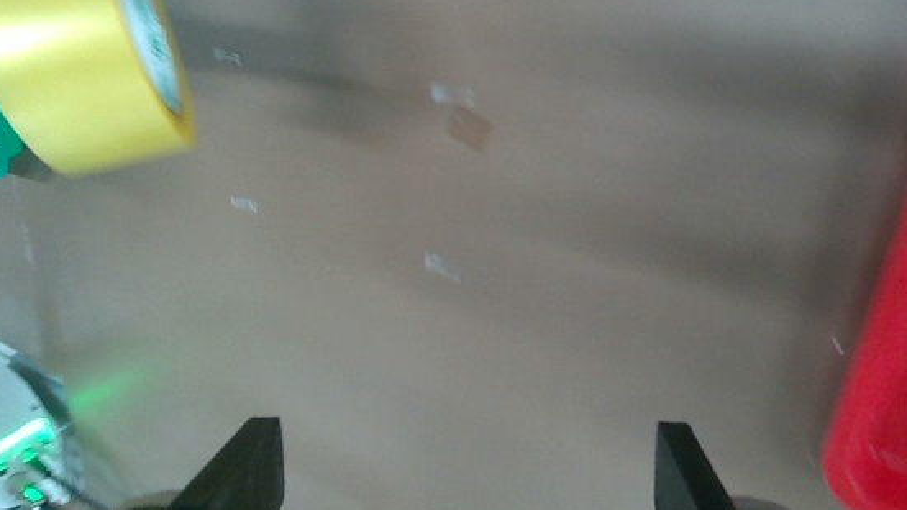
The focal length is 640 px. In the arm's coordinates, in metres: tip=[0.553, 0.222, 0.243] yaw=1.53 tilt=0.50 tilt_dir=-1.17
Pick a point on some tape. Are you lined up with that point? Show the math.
Tape: pixel (89, 82)
Going straight down, the gripper lands at: (680, 183)
Offset right in the picture ≈ -0.211 m
Offset up in the picture ≈ 0.074 m
Picture right, in the arm's axes = (cos(yaw), sin(yaw)) = (cos(1.53), sin(1.53)) = (0.041, 0.999)
Picture up, in the arm's axes = (-sin(yaw), cos(yaw)) = (-0.999, 0.041)
Move = offset right × picture right + offset up × picture up = -0.211 × (0.041, 0.999) + 0.074 × (-0.999, 0.041) = (-0.083, -0.208) m
Target = tip + move = (0.553, 0.222) + (-0.083, -0.208) = (0.470, 0.014) m
Length of the move = √((-0.083)² + (-0.208)²) = 0.224 m
Lined up (within 0.02 m)? 0.224 ≥ 0.02, so no
